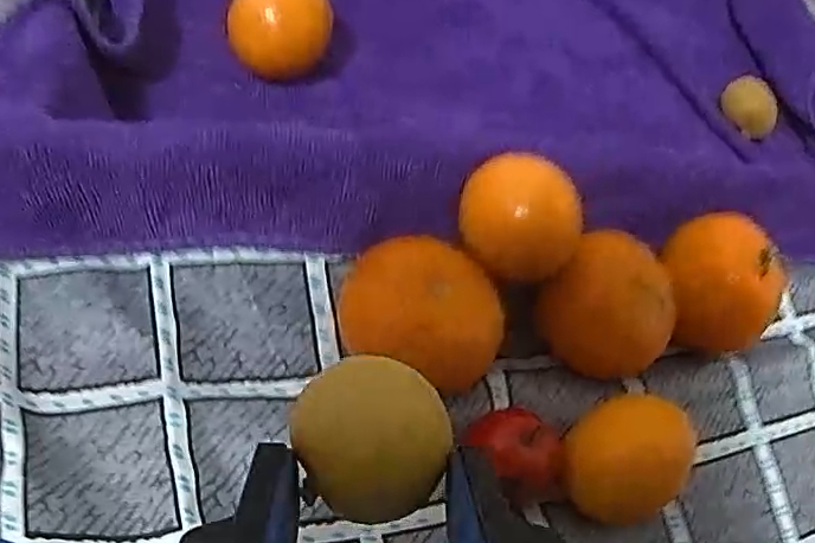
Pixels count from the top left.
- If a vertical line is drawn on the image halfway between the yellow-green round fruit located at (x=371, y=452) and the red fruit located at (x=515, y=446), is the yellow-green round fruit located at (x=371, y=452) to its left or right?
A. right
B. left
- B
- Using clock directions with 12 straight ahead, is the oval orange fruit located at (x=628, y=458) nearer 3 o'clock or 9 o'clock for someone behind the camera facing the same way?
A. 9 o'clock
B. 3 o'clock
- B
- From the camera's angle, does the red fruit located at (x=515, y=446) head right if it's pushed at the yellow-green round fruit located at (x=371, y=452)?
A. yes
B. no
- B
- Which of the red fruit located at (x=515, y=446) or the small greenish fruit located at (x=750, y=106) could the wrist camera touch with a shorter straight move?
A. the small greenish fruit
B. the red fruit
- B
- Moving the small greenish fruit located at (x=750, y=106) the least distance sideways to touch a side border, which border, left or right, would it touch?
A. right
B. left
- A
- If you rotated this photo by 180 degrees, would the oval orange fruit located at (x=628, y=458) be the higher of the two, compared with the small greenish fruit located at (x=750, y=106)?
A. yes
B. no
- A
